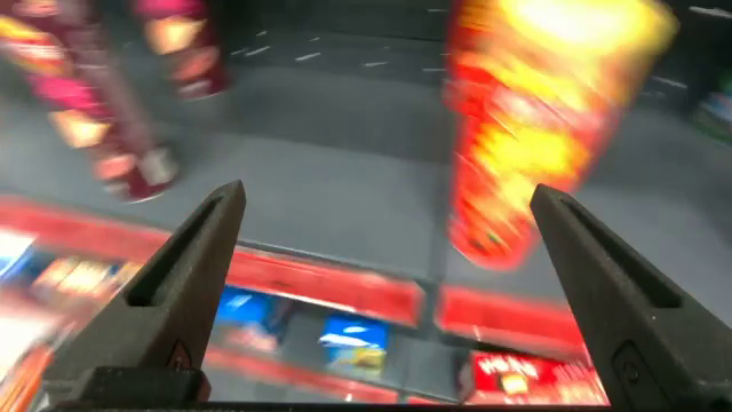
1. 20 centimeters: is the spot at pixel 538,159 farther than that from the camera? (yes/no)
Yes.
2. Checking: how far is the spot at pixel 649,185 from my camera right now? (in centimeters)
Approximately 37.0 centimeters.
3. Check which of the spot at pixel 135,314 and the spot at pixel 372,175 is farther from the camera.
The spot at pixel 372,175.
